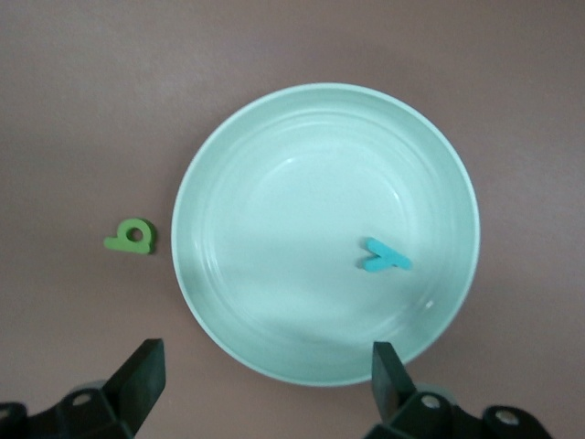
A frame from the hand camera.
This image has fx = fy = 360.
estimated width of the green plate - 198 mm.
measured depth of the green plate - 242 mm.
